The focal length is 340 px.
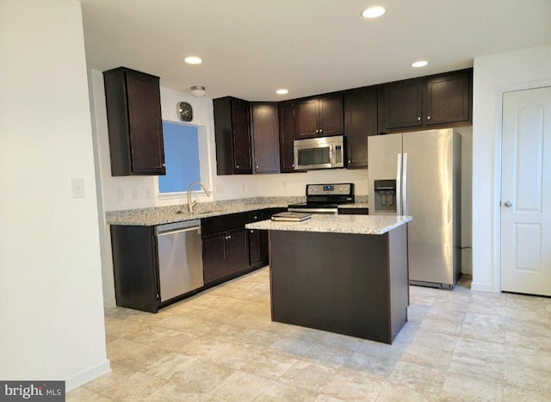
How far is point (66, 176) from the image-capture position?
6.66 feet

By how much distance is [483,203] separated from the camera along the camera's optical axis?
3512 millimetres

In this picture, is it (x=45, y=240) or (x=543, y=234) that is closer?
(x=45, y=240)

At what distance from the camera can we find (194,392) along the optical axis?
198cm

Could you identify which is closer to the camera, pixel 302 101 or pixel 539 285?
pixel 539 285

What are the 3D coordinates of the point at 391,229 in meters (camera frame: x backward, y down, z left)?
(-2.41, 0.20, -0.82)

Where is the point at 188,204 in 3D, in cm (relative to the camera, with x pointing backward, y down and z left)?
(-432, 4, 110)

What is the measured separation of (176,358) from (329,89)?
357 cm

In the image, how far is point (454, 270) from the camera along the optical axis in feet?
11.9

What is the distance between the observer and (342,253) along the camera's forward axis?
261cm

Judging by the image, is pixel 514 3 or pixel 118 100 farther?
pixel 118 100

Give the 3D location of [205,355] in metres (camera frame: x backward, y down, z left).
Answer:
(-2.42, 1.10, 0.50)

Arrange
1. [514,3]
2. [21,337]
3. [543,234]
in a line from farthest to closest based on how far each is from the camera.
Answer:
[543,234] > [514,3] > [21,337]

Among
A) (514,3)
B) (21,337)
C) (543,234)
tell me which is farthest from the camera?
(543,234)

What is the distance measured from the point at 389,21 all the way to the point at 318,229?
162 centimetres

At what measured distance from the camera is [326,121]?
4.66 m

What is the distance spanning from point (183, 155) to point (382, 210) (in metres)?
2.61

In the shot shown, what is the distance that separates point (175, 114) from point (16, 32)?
241cm

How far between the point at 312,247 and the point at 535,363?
5.25 feet

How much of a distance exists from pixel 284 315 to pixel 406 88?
297cm

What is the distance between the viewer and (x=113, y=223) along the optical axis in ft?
11.2

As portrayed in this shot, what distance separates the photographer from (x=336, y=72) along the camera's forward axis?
374cm

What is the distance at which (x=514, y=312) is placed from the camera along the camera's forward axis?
9.72 feet
